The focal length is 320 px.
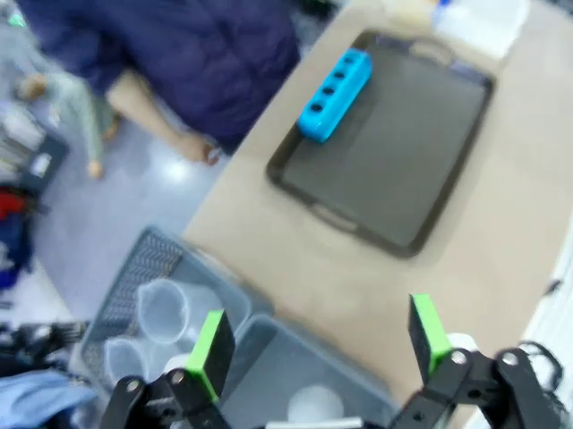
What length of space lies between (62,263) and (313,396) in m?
2.244

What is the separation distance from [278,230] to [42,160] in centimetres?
253.8

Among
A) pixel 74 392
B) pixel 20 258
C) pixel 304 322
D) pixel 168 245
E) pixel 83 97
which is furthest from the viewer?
pixel 20 258

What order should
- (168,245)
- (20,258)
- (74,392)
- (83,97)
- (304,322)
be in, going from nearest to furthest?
1. (304,322)
2. (168,245)
3. (74,392)
4. (83,97)
5. (20,258)

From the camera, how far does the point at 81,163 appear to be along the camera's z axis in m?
2.116

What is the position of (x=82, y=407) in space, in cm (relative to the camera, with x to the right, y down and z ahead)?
(-136.2, 124.8, 158.0)

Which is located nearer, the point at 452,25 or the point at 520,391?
the point at 520,391

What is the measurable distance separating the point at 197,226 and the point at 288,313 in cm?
23.4

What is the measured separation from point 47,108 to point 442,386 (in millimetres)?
2995

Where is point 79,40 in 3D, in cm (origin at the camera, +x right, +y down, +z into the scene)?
(-35.9, -30.8, 41.3)

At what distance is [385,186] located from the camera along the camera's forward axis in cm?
50.5

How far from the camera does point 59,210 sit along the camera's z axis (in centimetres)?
207.6

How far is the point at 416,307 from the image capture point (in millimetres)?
117

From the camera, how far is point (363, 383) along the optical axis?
334 mm

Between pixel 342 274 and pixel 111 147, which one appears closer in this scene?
pixel 342 274

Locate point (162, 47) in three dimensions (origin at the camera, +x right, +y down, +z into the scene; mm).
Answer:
(-229, -313, 504)

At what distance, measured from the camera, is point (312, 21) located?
67.70 inches

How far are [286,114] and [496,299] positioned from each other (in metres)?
0.489

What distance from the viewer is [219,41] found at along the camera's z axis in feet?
1.805

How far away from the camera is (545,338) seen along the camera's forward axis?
1.539 feet

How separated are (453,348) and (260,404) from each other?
470 millimetres

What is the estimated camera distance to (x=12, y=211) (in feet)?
6.362

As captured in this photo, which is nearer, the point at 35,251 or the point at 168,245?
the point at 168,245
